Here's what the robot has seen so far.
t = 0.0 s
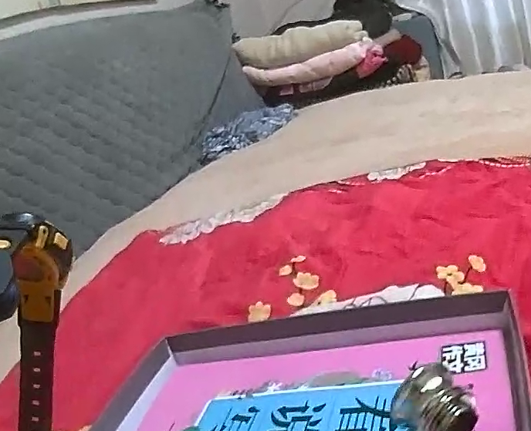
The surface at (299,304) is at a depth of forty-four centimetres.
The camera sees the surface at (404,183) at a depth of sixty-two centimetres.
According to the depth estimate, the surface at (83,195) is one hundred eight centimetres from the camera.
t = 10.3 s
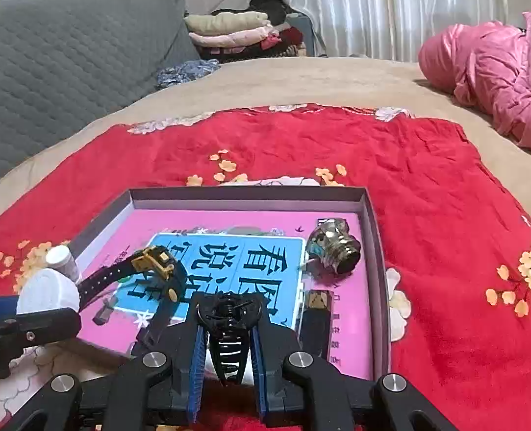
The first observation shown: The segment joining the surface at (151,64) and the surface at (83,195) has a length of fifty-five centimetres.
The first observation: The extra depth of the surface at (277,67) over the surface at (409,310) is one hundred fifty-nine centimetres.
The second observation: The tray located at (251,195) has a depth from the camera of thirty-five centimetres.
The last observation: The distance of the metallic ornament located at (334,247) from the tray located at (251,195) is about fourteen centimetres.
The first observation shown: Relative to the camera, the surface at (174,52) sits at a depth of one hundred fifty-five centimetres.
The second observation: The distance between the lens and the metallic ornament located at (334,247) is twenty-four centimetres.
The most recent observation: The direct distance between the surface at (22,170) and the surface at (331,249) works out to seventy-eight centimetres.
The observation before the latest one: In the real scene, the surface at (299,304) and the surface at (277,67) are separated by one hundred sixty-three centimetres, point to point.
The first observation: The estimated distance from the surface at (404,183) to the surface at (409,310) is thirty-two centimetres.
